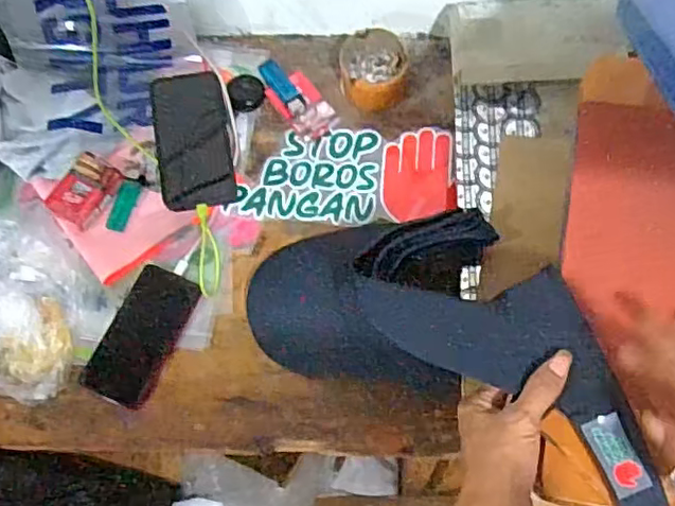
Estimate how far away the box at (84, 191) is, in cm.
73.2
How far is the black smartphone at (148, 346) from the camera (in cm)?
68.2
